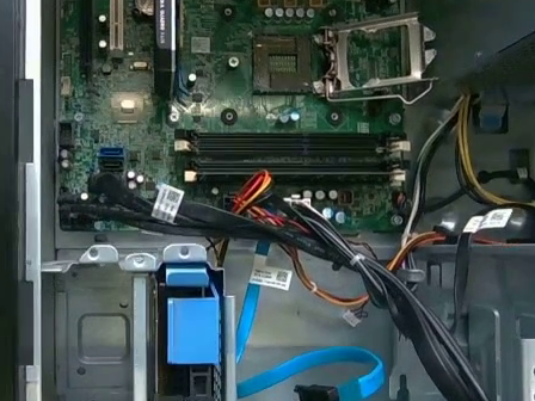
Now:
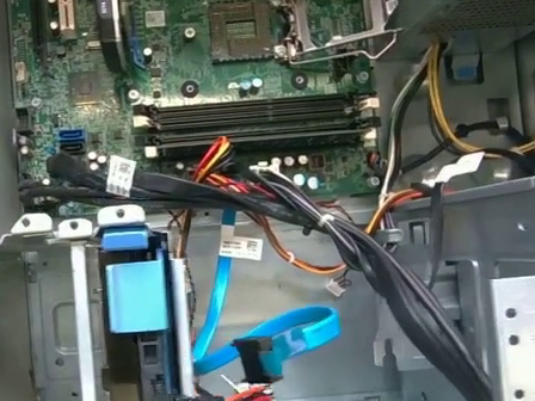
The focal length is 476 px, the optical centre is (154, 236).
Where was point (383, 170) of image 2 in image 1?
[407, 210]
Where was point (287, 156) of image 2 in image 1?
[318, 190]
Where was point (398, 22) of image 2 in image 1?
[435, 71]
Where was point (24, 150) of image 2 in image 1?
[65, 164]
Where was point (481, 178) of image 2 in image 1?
[510, 234]
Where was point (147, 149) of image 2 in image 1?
[186, 173]
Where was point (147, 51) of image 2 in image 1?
[192, 77]
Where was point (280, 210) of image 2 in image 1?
[313, 245]
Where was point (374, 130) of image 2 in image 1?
[403, 172]
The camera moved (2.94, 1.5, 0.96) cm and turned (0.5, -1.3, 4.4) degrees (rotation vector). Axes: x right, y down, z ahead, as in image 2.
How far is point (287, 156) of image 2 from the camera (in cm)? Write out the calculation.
Same point in image 1: (318, 190)
Lens distortion: small
Corrected for the turn = (318, 190) rotated by (-0.5, 1.3, -4.4) degrees = (326, 181)
Shift in x = 326 - 287 = 39 px
Pixels from centre = 326 - 154 = 172 px
Depth = (focal length · move right - pixels from centre · move ahead) / shift = (476 · 2.94 - 172 · 0.96) / 39 = (1399.44 - 165.12) / 39 = 1234.32 / 39 = 31.6 cm
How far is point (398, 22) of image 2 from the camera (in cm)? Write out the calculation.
Same point in image 1: (435, 71)
Lens distortion: small
Corrected for the turn = (435, 71) rotated by (-0.5, 1.3, -4.4) degrees = (435, 52)
Shift in x = 435 - 398 = 37 px
Pixels from centre = 435 - 154 = 281 px
Depth = (focal length · move right - pixels from centre · move ahead) / shift = (476 · 2.94 - 281 · 0.96) / 37 = (1399.44 - 269.76) / 37 = 1129.68 / 37 = 30.5 cm
